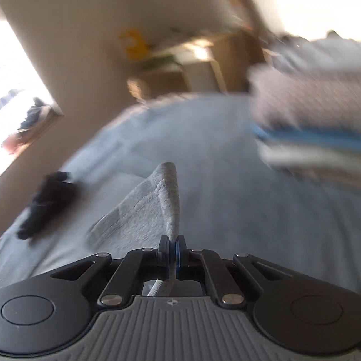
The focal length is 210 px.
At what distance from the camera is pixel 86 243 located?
43.2 cm

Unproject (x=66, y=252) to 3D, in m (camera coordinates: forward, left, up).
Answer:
(0.451, 0.294, -0.182)

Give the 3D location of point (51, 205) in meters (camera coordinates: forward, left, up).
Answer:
(0.527, 0.382, -0.070)

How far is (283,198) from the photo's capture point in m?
0.339

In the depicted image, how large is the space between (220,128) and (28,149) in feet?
4.299

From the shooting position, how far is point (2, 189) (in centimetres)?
106.1

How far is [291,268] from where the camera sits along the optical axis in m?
0.253

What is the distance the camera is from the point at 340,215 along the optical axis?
0.268 metres

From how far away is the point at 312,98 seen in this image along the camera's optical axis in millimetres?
219

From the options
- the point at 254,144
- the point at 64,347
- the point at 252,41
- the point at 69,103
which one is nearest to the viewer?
the point at 64,347

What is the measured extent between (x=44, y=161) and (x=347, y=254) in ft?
5.318

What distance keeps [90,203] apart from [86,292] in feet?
1.798

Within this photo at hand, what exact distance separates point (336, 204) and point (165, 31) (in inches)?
69.93

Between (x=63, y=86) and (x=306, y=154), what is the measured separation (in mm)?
1517

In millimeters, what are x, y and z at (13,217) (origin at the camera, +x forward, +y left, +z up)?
(1147, 1231, -260)

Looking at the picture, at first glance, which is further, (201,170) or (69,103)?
(69,103)

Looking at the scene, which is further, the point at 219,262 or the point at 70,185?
the point at 70,185

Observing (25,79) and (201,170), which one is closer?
(201,170)

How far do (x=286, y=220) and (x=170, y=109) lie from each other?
643 mm

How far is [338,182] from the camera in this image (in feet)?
0.949

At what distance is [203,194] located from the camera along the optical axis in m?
0.421

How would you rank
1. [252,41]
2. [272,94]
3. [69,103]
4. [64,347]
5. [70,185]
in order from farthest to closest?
[69,103] → [252,41] → [70,185] → [272,94] → [64,347]

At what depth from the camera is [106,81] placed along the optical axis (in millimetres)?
1394
